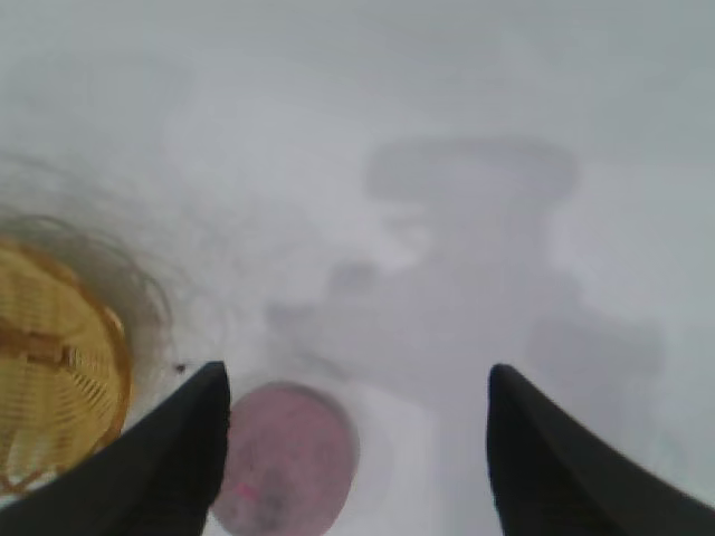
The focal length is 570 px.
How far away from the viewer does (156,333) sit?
29.2 centimetres

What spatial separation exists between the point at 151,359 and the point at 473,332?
0.531ft

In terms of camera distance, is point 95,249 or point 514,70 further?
point 95,249

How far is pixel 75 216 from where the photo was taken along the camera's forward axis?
300 mm

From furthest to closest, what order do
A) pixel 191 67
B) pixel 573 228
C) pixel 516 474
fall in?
pixel 191 67 → pixel 573 228 → pixel 516 474

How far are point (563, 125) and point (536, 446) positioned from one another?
18.8 centimetres

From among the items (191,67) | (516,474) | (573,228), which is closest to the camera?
(516,474)

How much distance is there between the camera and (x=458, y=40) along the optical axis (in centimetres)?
25.8

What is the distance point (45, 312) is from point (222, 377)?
0.20 m

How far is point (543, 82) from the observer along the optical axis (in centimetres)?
25.1

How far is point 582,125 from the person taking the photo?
0.25 metres

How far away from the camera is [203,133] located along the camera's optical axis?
0.28 metres

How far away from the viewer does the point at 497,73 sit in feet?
0.84

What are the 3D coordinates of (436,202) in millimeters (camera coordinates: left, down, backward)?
(-34, -24, -262)

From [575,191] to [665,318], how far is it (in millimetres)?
65

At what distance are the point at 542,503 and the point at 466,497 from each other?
185mm

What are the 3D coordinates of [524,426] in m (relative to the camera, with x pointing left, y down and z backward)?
(-0.028, 0.029, -0.098)

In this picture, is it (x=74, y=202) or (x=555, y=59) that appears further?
(x=74, y=202)

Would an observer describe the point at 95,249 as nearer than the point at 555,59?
No

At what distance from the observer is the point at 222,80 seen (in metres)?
0.28

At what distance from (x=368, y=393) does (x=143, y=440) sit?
189 millimetres

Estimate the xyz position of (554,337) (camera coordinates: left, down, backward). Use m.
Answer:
(-0.085, 0.036, -0.252)

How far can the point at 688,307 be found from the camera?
240mm
